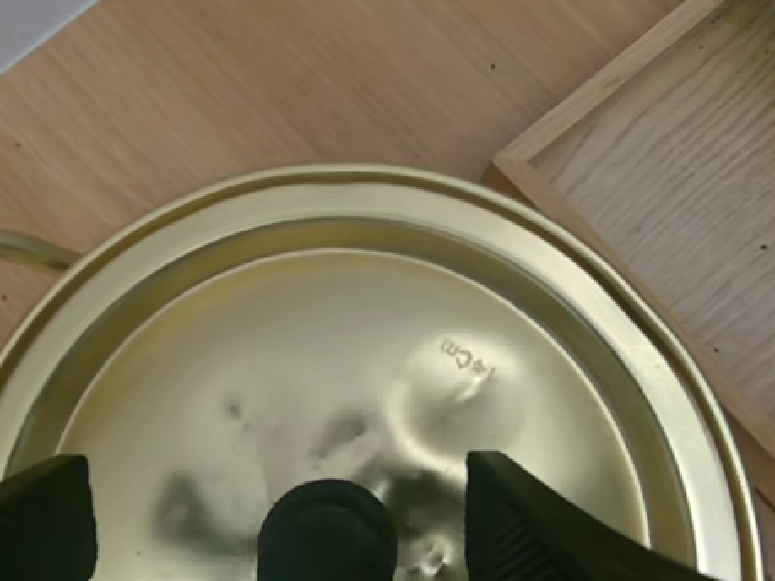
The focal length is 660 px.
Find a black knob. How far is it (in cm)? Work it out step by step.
Location: (328, 563)
Edge pixels: (257, 564), (395, 564)
Size in the image = 395 - 257 = 138 px
Real size ≈ 2.4 cm
Depth = focal length * real size / size in the image = 660 * 2.4 / 138 = 11.5 cm
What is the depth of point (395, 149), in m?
0.23
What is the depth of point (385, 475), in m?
0.14
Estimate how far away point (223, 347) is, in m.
0.15
